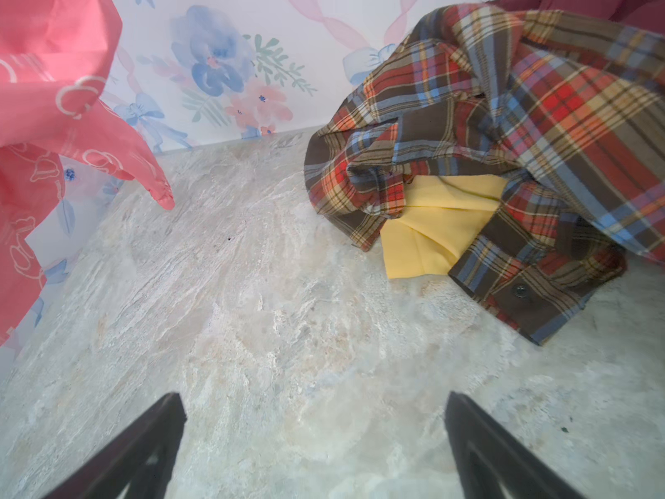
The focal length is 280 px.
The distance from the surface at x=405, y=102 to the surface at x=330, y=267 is 7.9 inches.
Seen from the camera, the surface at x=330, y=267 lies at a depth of 14.9 inches.
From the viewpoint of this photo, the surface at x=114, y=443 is 2.6 inches away.
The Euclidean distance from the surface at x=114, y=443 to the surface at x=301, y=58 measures 20.3 inches.
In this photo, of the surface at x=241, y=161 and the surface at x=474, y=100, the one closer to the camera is the surface at x=474, y=100.
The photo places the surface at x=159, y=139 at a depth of 26.9 inches.
